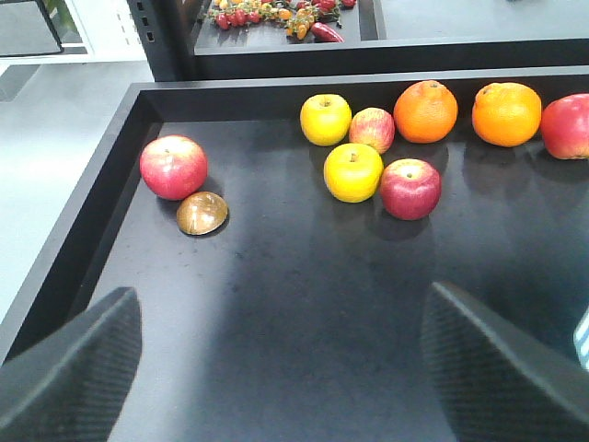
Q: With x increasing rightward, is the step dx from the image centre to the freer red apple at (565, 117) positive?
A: Yes
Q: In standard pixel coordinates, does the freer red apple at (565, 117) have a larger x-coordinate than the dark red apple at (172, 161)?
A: Yes
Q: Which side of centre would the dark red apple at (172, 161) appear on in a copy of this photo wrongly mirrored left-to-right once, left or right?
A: Right
